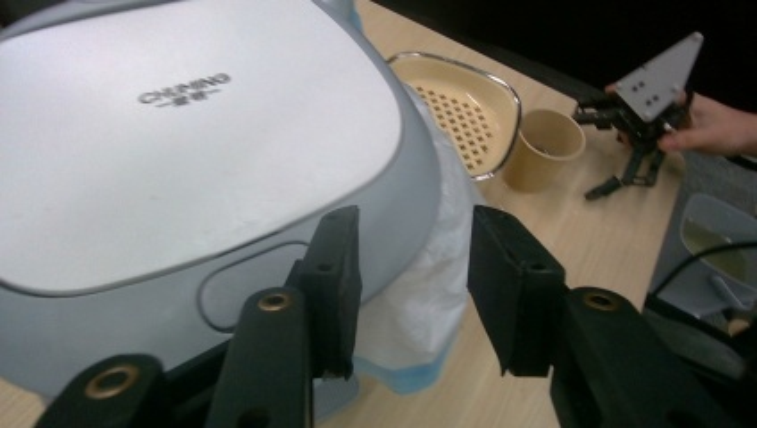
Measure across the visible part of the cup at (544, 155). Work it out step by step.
Actual size ≈ 9.2 cm
Edges: (530, 192), (560, 115)
Apparent size = √((560 - 530)² + (192 - 115)²) = 83 px
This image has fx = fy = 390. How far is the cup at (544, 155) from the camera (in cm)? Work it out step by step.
Distance = focal length · actual size / apparent size = 390 · 9.2 / 83 = 43.2 cm
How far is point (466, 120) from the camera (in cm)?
38.3
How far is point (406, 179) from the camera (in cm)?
16.0
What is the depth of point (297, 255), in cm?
13.6
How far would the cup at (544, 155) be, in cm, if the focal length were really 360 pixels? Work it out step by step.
Distance = focal length · actual size / apparent size = 360 · 9.2 / 83 = 39.9 cm
